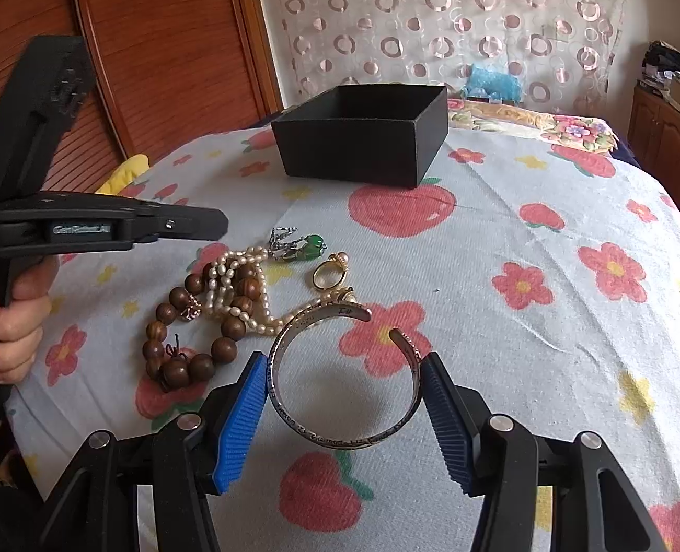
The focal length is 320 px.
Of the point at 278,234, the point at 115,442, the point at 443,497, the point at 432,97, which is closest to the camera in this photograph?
the point at 115,442

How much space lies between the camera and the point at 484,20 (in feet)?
4.311

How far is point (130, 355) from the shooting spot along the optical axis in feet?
0.550

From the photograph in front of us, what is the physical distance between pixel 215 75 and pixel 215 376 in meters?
1.275

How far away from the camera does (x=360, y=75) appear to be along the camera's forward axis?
1876mm

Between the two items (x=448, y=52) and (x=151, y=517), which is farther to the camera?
(x=448, y=52)

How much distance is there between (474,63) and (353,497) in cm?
217.8

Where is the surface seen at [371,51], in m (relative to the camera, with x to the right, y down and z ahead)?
(0.201, -1.464, 1.727)

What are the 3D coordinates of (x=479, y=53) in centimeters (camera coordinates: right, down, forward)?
(84.6, -137.2, 148.7)

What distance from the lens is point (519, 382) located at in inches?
4.76

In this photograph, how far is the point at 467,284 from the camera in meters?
0.166

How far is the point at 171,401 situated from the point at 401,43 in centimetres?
217.7

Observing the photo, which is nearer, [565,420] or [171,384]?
[565,420]

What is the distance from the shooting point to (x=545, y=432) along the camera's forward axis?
0.102 m

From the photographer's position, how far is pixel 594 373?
0.367 ft

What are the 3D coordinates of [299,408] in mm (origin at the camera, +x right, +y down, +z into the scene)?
(-18, 58, 133)

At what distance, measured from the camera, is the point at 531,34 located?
1231 millimetres

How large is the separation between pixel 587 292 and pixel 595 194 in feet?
0.418

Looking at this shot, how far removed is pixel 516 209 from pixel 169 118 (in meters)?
1.102

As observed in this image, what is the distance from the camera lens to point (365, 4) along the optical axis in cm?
149.0

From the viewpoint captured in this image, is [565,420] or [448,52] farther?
[448,52]

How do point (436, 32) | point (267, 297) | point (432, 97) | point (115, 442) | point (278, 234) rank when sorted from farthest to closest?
point (436, 32) > point (432, 97) > point (278, 234) > point (267, 297) > point (115, 442)

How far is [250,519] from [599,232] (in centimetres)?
26.9
